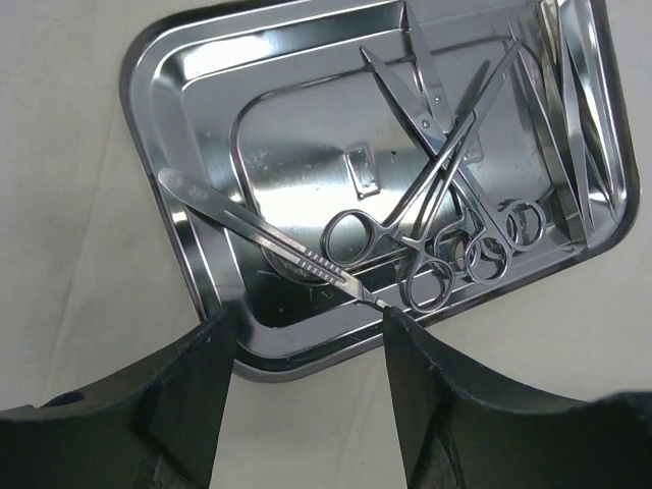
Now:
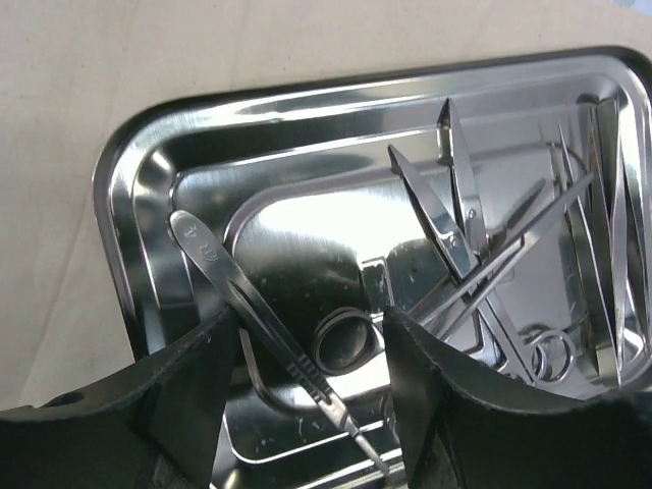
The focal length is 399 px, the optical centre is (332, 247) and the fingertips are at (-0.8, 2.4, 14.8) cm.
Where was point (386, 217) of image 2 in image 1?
[364, 108]
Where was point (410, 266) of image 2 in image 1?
[389, 149]
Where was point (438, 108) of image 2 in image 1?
[399, 13]
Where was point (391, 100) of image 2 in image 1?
[359, 7]
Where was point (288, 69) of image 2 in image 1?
out of view
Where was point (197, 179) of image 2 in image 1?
[200, 87]
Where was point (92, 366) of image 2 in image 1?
[130, 243]
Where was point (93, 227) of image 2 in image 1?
[121, 126]
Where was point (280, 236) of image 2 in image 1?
[275, 131]
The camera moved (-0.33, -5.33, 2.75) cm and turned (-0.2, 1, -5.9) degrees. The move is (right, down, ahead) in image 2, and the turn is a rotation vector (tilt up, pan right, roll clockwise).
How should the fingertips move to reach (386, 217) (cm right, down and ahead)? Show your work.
Match in image 1: (364, 108)
Lens distortion: small
Without the rotation = (364, 108) rotated by (0.2, -1, 5.9) degrees = (371, 110)
Shift in y = 110 - 217 = -107 px
Pixels from centre = 110 - 247 = -137 px
Depth = (focal length * move down - pixels from centre * move ahead) / shift = (399 * (-5.33) - (-137) * 2.75) / (-107) = (-2126.67 - (-376.75)) / (-107) = -1749.92 / (-107) = 16.4 cm
Right of the camera = (x - centre x) * depth / focal length = (386 - 332) * 16.4 / 399 = 2.2 cm
Down from the camera = (y - centre y) * depth / focal length = (217 - 247) * 16.4 / 399 = -1.2 cm
Offset = (right, down, depth) - fingertips = (2.2, -1.2, 16.4) - (-0.8, 2.4, 14.8) = (3.0, -3.6, 1.6) cm
Between the fingers? no
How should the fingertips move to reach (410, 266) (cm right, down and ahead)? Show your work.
Match in image 1: (389, 149)
Lens distortion: small
Without the rotation = (389, 149) rotated by (0.2, -1, 5.9) degrees = (392, 154)
Shift in y = 154 - 266 = -112 px
Pixels from centre = 154 - 247 = -93 px
Depth = (focal length * move down - pixels from centre * move ahead) / shift = (399 * (-5.33) - (-93) * 2.75) / (-112) = (-2126.67 - (-255.75)) / (-112) = -1870.92 / (-112) = 16.7 cm
Right of the camera = (x - centre x) * depth / focal length = (410 - 332) * 16.7 / 399 = 3.3 cm
Down from the camera = (y - centre y) * depth / focal length = (266 - 247) * 16.7 / 399 = 0.8 cm
Offset = (right, down, depth) - fingertips = (3.3, 0.8, 16.7) - (-0.8, 2.4, 14.8) = (4.1, -1.6, 1.9) cm
Between the fingers? no
